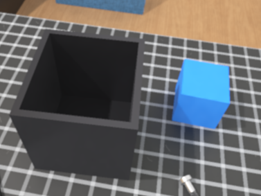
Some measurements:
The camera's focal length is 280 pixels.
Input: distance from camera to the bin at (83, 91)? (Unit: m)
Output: The bin at (83, 91) sits about 0.299 m away.
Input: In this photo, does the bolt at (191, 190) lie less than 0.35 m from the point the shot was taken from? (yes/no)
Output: yes
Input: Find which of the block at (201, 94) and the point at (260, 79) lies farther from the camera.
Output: The point at (260, 79), it's more distant.
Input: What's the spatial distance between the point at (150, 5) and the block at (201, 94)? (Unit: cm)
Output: They're about 156.0 cm apart.
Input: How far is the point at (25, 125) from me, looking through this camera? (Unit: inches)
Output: 7.7 in or so.
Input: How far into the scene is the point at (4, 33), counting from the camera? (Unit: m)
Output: The point at (4, 33) sits about 0.364 m away.
